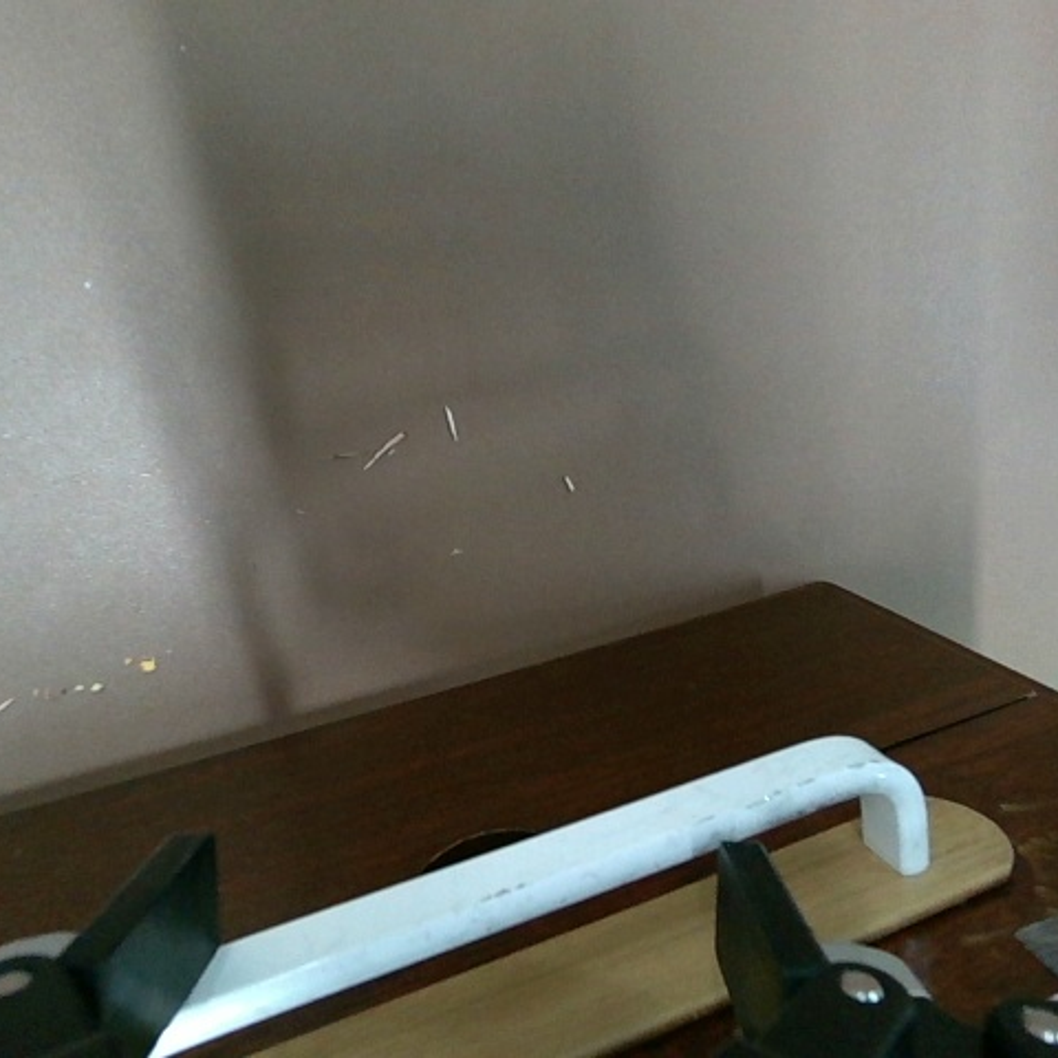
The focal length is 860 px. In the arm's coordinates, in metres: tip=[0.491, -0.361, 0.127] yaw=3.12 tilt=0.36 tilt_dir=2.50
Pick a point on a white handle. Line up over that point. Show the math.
White handle: at (283, 968)
Going straight down, the gripper lands at: (469, 861)
Offset right in the picture ≈ -0.035 m
Offset up in the picture ≈ 0.001 m
Picture right, in the arm's axes = (cos(yaw), sin(yaw)) = (cos(3.12), sin(3.12)) = (-1.000, 0.022)
Picture up, in the arm's axes = (-sin(yaw), cos(yaw)) = (-0.022, -1.000)
Move = offset right × picture right + offset up × picture up = -0.035 × (-1.000, 0.022) + 0.001 × (-0.022, -1.000) = (0.035, -0.002) m
Goal = tip + move = (0.491, -0.361) + (0.035, -0.002) = (0.526, -0.363) m
Length of the move = √(0.035² + (-0.002)²) = 0.035 m
Lined up before the move (within 0.02 m)? 0.035 ≥ 0.02, so no
